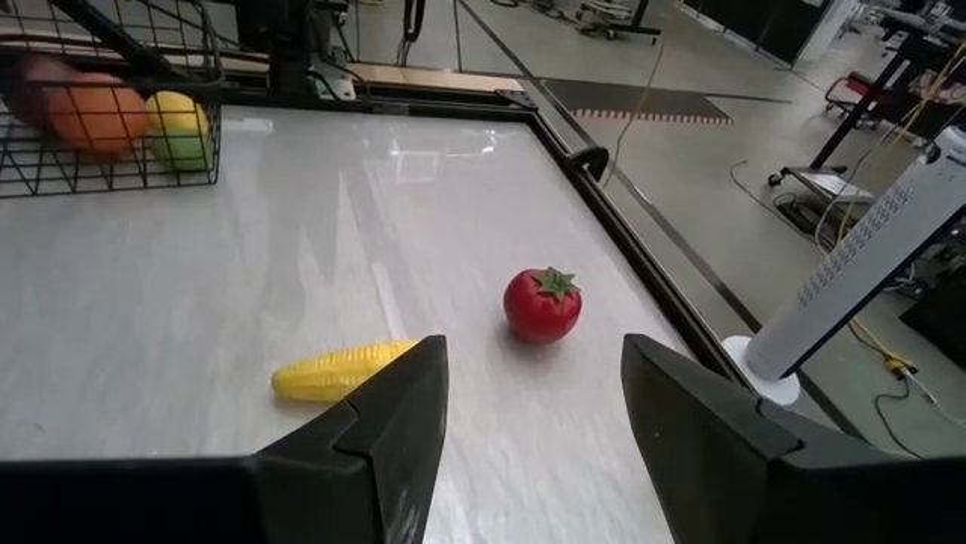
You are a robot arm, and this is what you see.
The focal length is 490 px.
To set a block down between the tomato at pixel <544, 302> and the corn cob in the image, which side of the corn cob should it go on, right or left?
A) left B) right

B

If the gripper sweeps from the far right of the camera view to the far left, does it pass the corn cob after or before passing its current position?
A) after B) before

A

